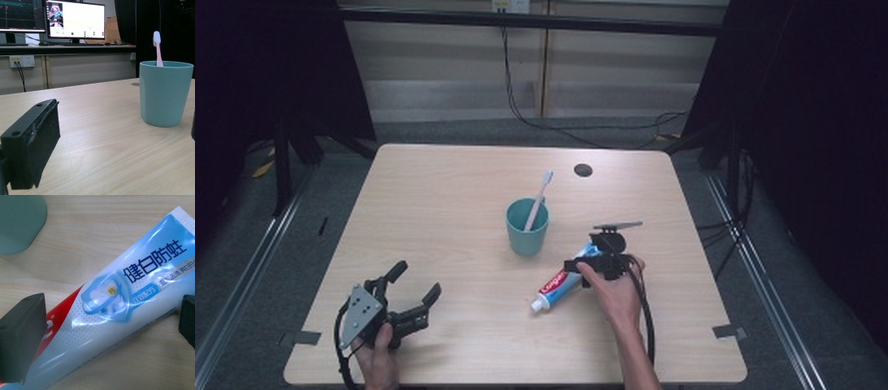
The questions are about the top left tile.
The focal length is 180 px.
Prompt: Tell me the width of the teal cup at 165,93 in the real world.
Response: Roughly 7.6 centimetres.

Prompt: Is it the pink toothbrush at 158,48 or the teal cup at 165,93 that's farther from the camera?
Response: The pink toothbrush.

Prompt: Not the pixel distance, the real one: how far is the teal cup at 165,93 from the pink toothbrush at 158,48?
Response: Roughly 11.5 centimetres.

